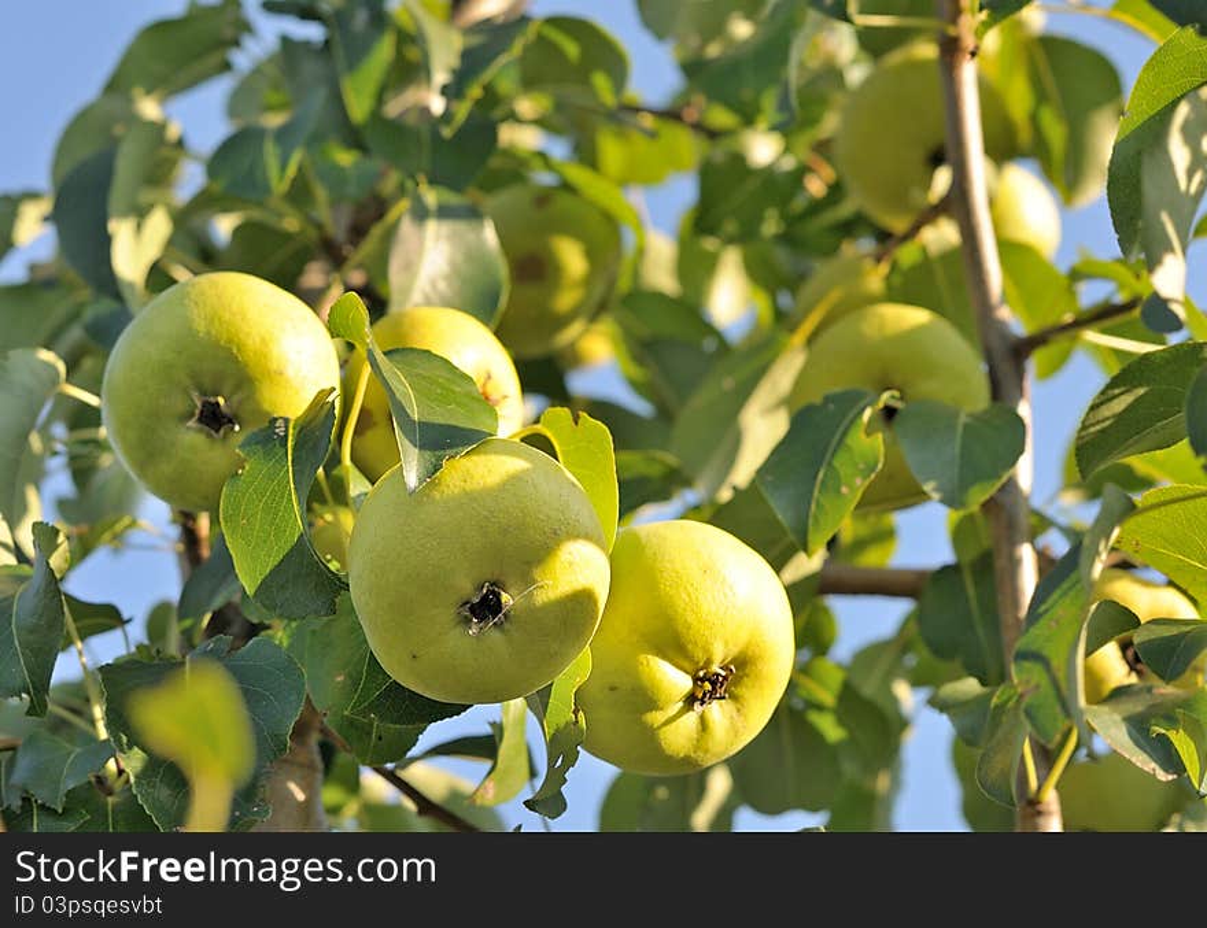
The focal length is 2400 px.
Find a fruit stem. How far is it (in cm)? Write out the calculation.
Location: (354, 417)
Edge pixels: (344, 470), (366, 361)
Size in pixels = √((366 − 344)² + (470 − 361)²) = 111 px
Physical size ≈ 3.0 cm
Depth = focal length × physical size ÷ size in pixels = 2400 × 3.0 ÷ 111 = 64.9 cm
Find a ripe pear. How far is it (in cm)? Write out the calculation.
Location: (893, 366)
Edge pixels: (885, 303), (907, 503)
Size in pixels = √((907 − 885)² + (503 − 303)²) = 201 px
Physical size ≈ 6.7 cm
Depth = focal length × physical size ÷ size in pixels = 2400 × 6.7 ÷ 201 = 80.0 cm
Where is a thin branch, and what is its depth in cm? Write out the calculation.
Location: (1076, 325)
Edge pixels: (1017, 347), (1139, 302)
Size in pixels = √((1139 − 1017)² + (347 − 302)²) = 130 px
Physical size ≈ 4.4 cm
Depth = focal length × physical size ÷ size in pixels = 2400 × 4.4 ÷ 130 = 81.2 cm
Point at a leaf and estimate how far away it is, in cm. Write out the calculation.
Location: (281, 514)
Edge pixels: (279, 613), (284, 418)
Size in pixels = √((284 − 279)² + (613 − 418)²) = 195 px
Physical size ≈ 5.0 cm
Depth = focal length × physical size ÷ size in pixels = 2400 × 5.0 ÷ 195 = 61.5 cm
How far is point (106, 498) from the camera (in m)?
1.002
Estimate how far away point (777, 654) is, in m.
0.652
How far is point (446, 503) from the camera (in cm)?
57.4
